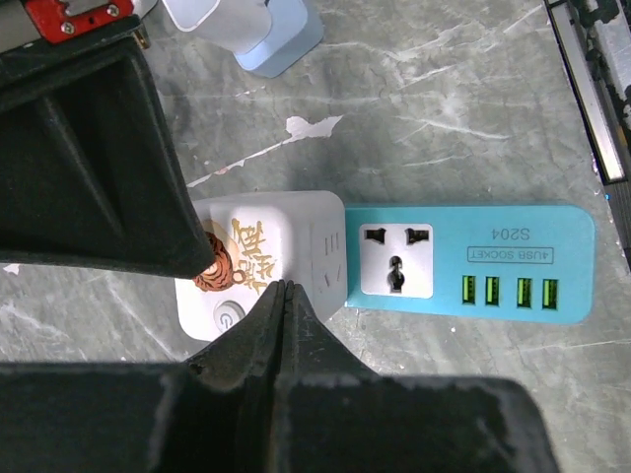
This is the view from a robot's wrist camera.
Compute the distance along the gripper's forward axis from the finger tips to the teal power strip at [479, 265]. (Unit: inches)
1.0 inches.
How far sideways must you move the gripper to be aligned with the metal rail at [598, 108], in inches?
Right 5.2 inches.
You're trying to reach the teal power strip at [479, 265]. Move left or right?
Right.
how far is the hand from the white cube at [279, 236] at the finger tips
(Unit: inches)
0.7 inches.
Tell me the distance from the viewpoint to the metal rail at [598, 108]. (Unit: inches)
7.2 inches.
